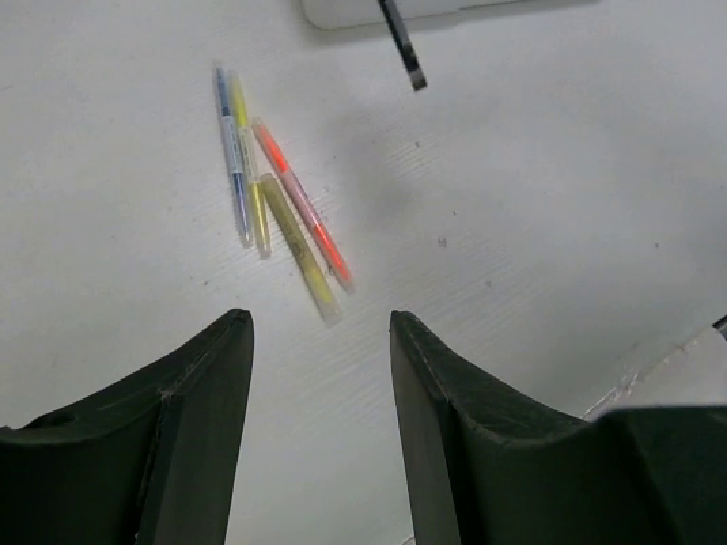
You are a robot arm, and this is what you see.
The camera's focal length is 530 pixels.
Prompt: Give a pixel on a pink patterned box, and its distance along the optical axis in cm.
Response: not in frame

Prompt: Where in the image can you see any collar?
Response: collar not visible

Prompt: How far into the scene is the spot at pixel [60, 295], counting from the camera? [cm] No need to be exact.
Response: 34 cm

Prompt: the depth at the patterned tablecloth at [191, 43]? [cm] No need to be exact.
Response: not visible

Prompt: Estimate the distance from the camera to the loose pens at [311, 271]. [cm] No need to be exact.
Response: 38 cm

